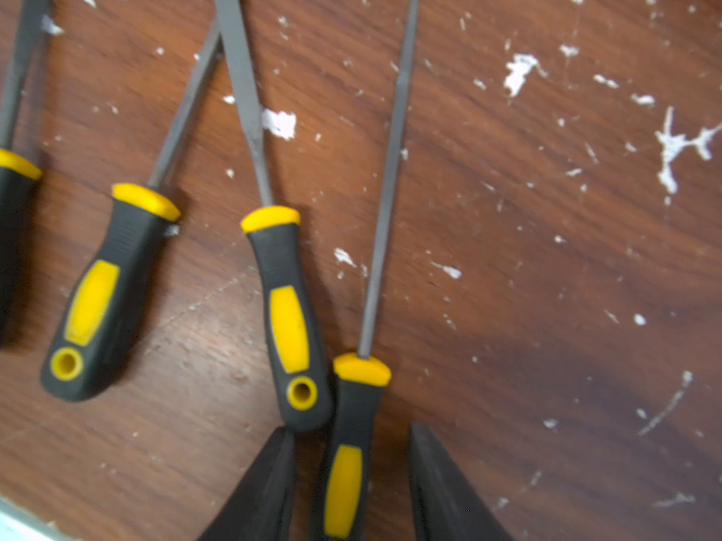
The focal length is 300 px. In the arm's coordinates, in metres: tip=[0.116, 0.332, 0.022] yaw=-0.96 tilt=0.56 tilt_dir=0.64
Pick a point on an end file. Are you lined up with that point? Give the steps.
End file: pixel (358, 403)
Going straight down, the gripper lands at: (340, 444)
Gap right in the image ≈ 0.006 m
Gap up in the image ≈ 0.013 m
Image right, in the arm's axes = (cos(yaw), sin(yaw)) = (cos(-0.96), sin(-0.96)) = (0.574, -0.819)
Image up, in the arm's axes = (-sin(yaw), cos(yaw)) = (0.819, 0.574)
Move = gap right × image right + gap up × image up = 0.006 × (0.574, -0.819) + 0.013 × (0.819, 0.574) = (0.014, 0.003) m
Goal = tip + move = (0.116, 0.332) + (0.014, 0.003) = (0.130, 0.335) m
Distance to move = √(0.014² + 0.003²) = 0.014 m
Lined up (within 0.02 m)? 0.014 < 0.02, so yes
